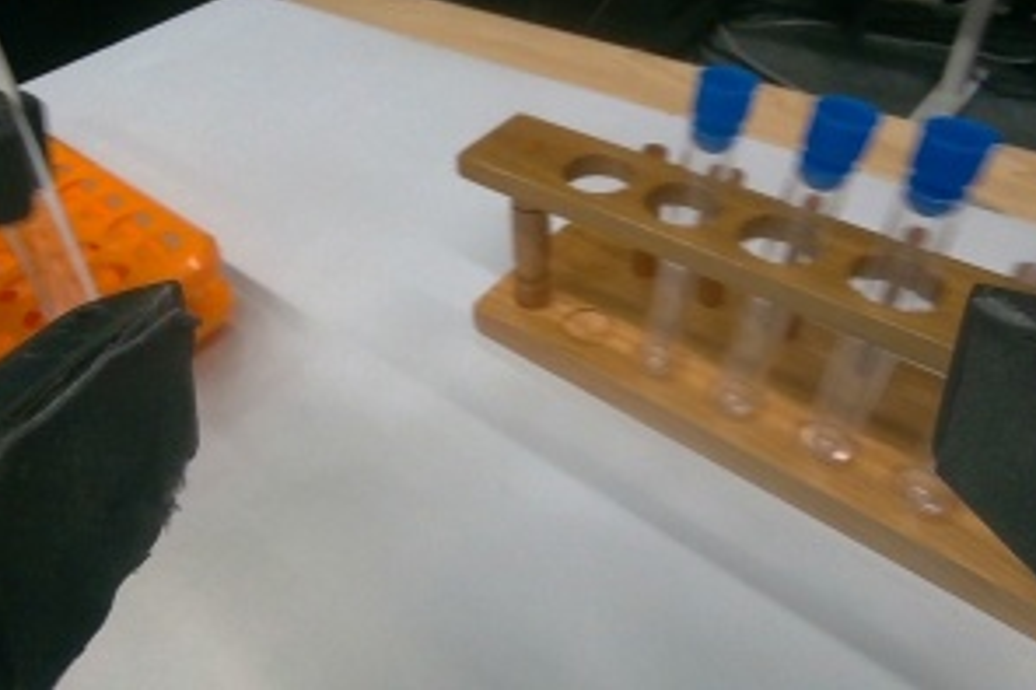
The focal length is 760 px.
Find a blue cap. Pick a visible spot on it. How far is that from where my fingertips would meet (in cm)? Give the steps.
Where the fingertips would meet: at (545, 326), depth ≈ 11.2 cm
Blue cap: at (957, 138), depth ≈ 17.0 cm
Ahead = object depth − fingertip depth = 17.0 − 11.2 = 5.8 cm
Right of the fingertips ≈ 9.7 cm
Down from the fingertips ≈ -3.8 cm
Distance = √(ahead² + right² + down²) = √(5.8² + 9.7² + (-3.8)²) = 11.9 cm
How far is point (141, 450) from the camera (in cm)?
7.6
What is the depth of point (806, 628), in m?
0.213
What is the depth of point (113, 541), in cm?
7.2
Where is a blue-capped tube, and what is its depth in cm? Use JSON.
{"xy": [845, 120], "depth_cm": 18.0}
